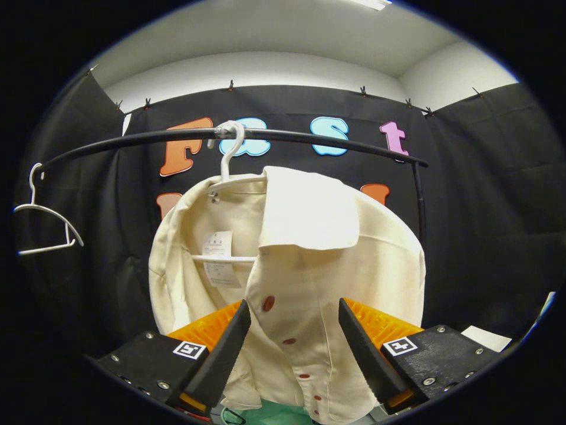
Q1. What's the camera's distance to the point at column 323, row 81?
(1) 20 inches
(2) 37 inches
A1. (2) 37 inches

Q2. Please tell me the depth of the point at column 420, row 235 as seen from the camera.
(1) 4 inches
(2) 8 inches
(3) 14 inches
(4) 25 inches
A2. (3) 14 inches

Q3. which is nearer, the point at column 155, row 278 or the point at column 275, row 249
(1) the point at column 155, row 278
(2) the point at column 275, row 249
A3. (2) the point at column 275, row 249

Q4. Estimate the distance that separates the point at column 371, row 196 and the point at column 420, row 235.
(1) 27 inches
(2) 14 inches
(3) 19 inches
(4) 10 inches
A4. (3) 19 inches

